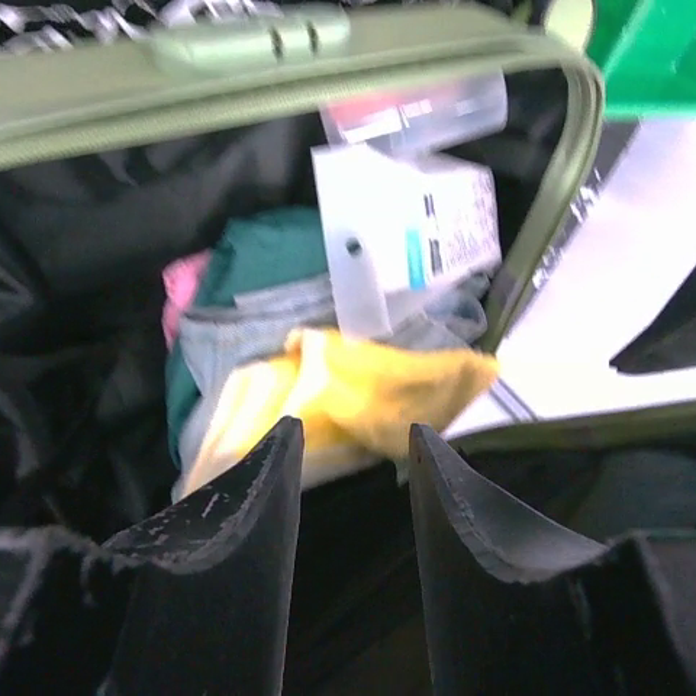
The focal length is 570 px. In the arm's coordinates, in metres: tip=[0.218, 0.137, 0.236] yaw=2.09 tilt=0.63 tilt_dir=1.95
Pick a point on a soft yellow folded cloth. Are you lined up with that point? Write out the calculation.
Soft yellow folded cloth: pixel (358, 380)
Going straight down, the gripper lands at: (79, 89)
Offset right in the image: about 0.069 m
Offset up in the image: about -0.160 m
Image right, in the arm's axes = (cos(yaw), sin(yaw)) = (cos(2.09), sin(2.09)) = (-0.496, 0.868)
Image up, in the arm's axes = (-sin(yaw), cos(yaw)) = (-0.868, -0.496)
Move = offset right * image right + offset up * image up = 0.069 * (-0.496, 0.868) + (-0.160) * (-0.868, -0.496) = (0.105, 0.139) m
New position = tip + move = (0.218, 0.137) + (0.105, 0.139) = (0.323, 0.276) m
Length of the move = sqrt(0.105^2 + 0.139^2) = 0.174 m
Lined up (within 0.02 m)? 0.174 >= 0.02, so no
